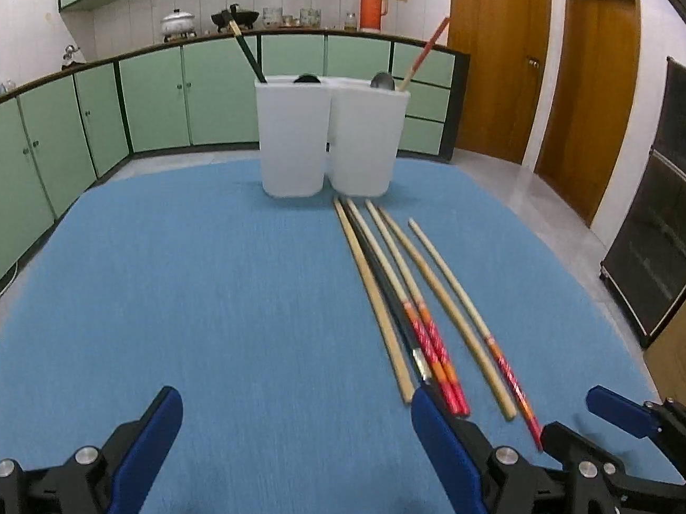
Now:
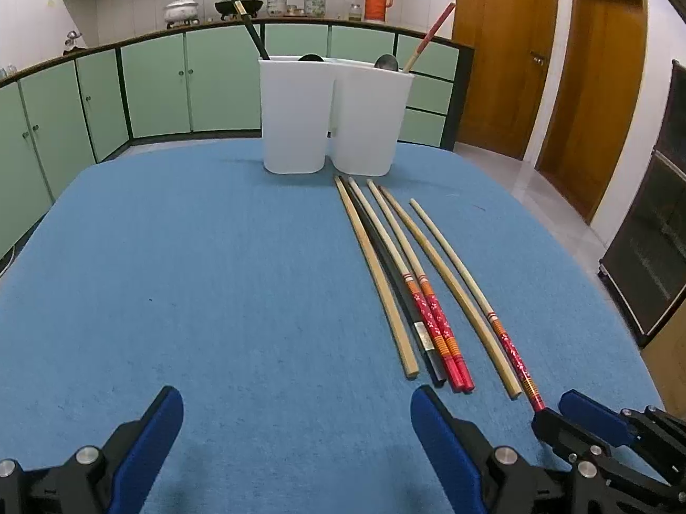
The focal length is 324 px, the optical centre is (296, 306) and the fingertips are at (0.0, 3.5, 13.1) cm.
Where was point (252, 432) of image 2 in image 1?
[254, 460]
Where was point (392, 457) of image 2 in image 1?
[389, 480]
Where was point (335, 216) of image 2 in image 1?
[334, 241]
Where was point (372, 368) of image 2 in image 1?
[370, 398]
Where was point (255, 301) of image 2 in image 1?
[255, 331]
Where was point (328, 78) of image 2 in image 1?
[324, 100]
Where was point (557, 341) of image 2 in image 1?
[554, 360]
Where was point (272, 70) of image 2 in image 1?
[268, 94]
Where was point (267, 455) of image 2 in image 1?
[269, 481]
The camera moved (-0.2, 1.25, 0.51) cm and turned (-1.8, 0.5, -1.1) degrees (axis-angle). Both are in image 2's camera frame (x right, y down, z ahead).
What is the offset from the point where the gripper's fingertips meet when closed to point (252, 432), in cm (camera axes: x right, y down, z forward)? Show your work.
Same point in image 1: (254, 460)
Lens distortion: too large to triangulate
Depth ≈ 14.2 cm
Right of the camera ≈ -2.0 cm
Down from the camera ≈ 5.9 cm
From the fingertips = (right, down, depth) − fingertips = (-2.0, 5.9, 14.2) − (0.0, 3.5, 13.1) = (-2.0, 2.4, 1.1) cm
If I closed now, would that point be between the fingertips? no
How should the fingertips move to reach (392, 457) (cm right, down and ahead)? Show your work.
Same point in image 1: (389, 480)
Lens distortion: too large to triangulate
Depth ≈ 13.4 cm
Right of the camera ≈ 4.5 cm
Down from the camera ≈ 7.0 cm
From the fingertips = (right, down, depth) − fingertips = (4.5, 7.0, 13.4) − (0.0, 3.5, 13.1) = (4.5, 3.5, 0.3) cm
If I closed now, would that point be between the fingertips? no
